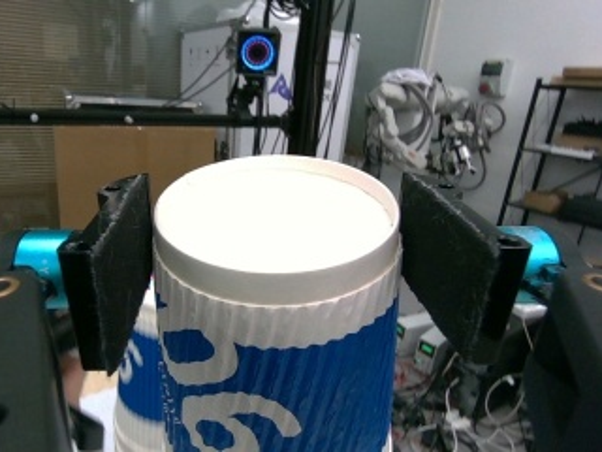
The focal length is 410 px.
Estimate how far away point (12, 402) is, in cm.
4.8
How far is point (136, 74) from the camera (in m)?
2.42
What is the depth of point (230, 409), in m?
0.09
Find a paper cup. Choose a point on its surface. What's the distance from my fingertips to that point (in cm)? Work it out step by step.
Where the fingertips would meet: at (275, 249), depth ≈ 11.2 cm
Paper cup: at (277, 242), depth ≈ 8.4 cm
Forward = object depth − fingertip depth = 8.4 − 11.2 = -2.8 cm
Right of the fingertips ≈ -0.2 cm
Down from the fingertips ≈ -0.3 cm
Straight-line distance = √(forward² + right² + down²) = √((-2.8)² + (-0.2)² + (-0.3)²) = 2.8 cm
